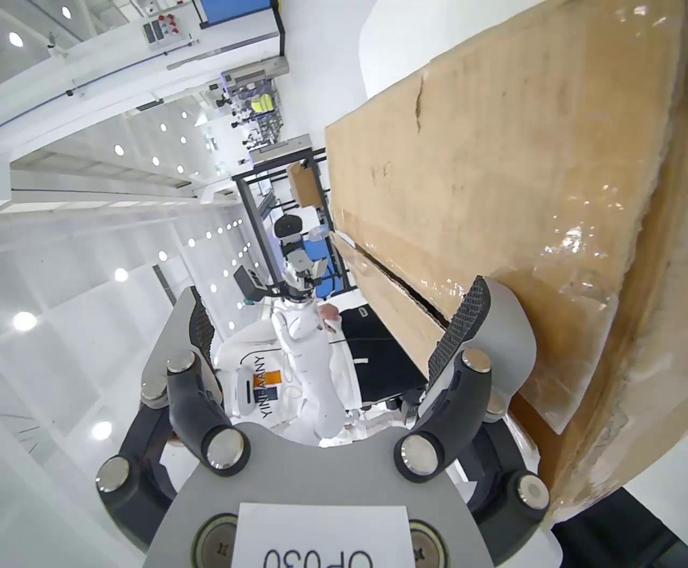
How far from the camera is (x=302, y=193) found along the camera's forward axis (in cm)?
129.8

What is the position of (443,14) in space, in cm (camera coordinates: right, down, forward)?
(12.7, -28.3, 25.9)

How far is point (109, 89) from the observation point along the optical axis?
10.067ft

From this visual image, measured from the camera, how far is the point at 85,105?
304.2 cm

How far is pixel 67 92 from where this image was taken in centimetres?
287.9

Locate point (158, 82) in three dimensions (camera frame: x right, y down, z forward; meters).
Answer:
(-2.245, -2.527, 3.286)

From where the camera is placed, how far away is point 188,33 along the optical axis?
313.0 cm

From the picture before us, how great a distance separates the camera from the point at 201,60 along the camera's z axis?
3348 mm

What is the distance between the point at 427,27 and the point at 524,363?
39.3cm

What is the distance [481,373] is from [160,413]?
0.095 meters

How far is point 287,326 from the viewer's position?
0.597 metres

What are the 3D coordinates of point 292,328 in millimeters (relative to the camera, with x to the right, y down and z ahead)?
(-87, 127, 592)

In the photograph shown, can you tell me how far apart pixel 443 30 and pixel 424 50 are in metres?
0.044

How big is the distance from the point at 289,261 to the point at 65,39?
5247mm

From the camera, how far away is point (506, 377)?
3.01 inches

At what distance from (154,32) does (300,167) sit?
11.954 feet

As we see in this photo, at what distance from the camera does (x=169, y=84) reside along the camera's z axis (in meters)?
3.440
